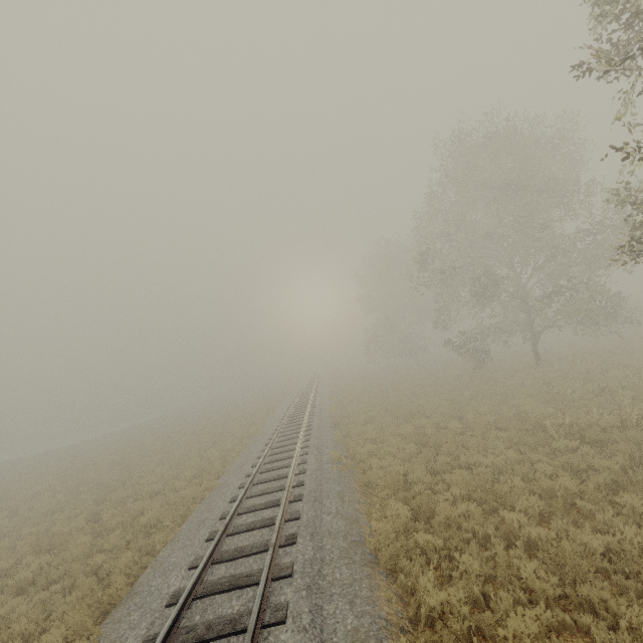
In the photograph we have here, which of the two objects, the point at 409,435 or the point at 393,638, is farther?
the point at 409,435

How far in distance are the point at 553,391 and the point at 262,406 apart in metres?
28.7

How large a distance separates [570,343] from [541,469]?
25.1 metres

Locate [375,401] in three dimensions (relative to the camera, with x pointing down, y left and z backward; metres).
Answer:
(5.85, -3.93, -23.53)

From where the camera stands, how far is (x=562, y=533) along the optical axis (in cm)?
636

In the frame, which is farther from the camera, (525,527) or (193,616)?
(525,527)

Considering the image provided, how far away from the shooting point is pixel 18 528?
13.4 m

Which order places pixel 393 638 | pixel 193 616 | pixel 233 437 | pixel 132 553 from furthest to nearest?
pixel 233 437, pixel 132 553, pixel 193 616, pixel 393 638

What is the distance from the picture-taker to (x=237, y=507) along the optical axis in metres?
9.73

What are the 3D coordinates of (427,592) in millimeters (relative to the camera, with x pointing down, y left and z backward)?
(4619, -1808, -5484)

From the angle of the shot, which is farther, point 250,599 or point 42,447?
point 42,447

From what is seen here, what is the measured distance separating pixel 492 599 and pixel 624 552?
97.7 inches

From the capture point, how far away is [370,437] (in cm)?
1495

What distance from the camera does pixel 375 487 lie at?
1029 cm

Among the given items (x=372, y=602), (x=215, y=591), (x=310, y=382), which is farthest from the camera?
(x=310, y=382)

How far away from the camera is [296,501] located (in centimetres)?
945

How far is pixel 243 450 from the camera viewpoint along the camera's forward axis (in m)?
17.8

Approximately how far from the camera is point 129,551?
8750mm

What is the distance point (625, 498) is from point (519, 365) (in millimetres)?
20878

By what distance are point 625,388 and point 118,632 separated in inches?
718

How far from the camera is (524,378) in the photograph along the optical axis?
69.6ft

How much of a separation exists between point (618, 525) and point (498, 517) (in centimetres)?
226
